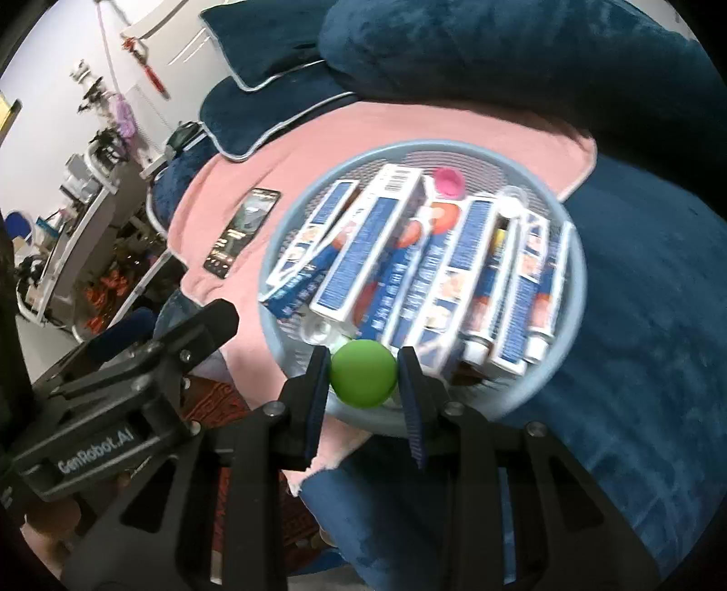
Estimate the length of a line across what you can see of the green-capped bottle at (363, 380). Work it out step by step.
Actual size ~ 3.0 cm
Endpoints: (363, 339), (363, 408)
Size in the image = 408 - 339 = 69 px
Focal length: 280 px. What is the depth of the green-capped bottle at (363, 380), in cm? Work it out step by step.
Depth = focal length * actual size / size in the image = 280 * 3.0 / 69 = 12.2 cm
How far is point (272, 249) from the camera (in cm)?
23.1
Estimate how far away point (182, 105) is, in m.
0.55
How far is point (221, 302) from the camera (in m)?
0.11
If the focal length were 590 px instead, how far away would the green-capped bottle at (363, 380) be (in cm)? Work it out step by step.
Depth = focal length * actual size / size in the image = 590 * 3.0 / 69 = 25.7 cm
